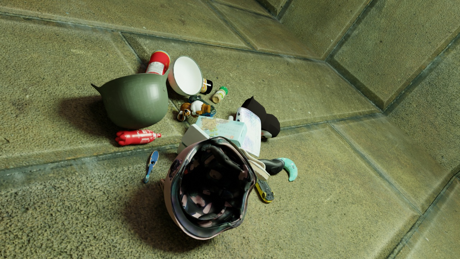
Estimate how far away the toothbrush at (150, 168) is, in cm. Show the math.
Edge pixels: (156, 150), (144, 183)
Physical size across the line of sight ≈ 9.8 cm
Apparent size = sqrt((156 - 144)^2 + (183 - 150)^2) = 35 px
Focal length ≈ 330 px
Distance = focal length * physical size / apparent size = 330 * 9.8 / 35 = 92.4 cm
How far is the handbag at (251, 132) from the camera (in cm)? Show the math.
Edge pixels: (245, 108), (255, 156)
Physical size across the line of sight ≈ 17.4 cm
Apparent size = sqrt((255 - 245)^2 + (156 - 108)^2) = 49 px
Distance = focal length * physical size / apparent size = 330 * 17.4 / 49 = 117.2 cm
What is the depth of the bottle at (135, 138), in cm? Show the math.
Edge pixels: (115, 139), (161, 135)
Physical size across the line of sight ≈ 13.6 cm
Apparent size = sqrt((161 - 115)^2 + (139 - 135)^2) = 46 px
Distance = focal length * physical size / apparent size = 330 * 13.6 / 46 = 97.6 cm
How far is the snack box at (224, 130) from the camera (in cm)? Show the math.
Edge pixels: (196, 120), (245, 136)
Physical size across the line of sight ≈ 16.9 cm
Apparent size = sqrt((245 - 196)^2 + (136 - 120)^2) = 52 px
Distance = focal length * physical size / apparent size = 330 * 16.9 / 52 = 107.2 cm
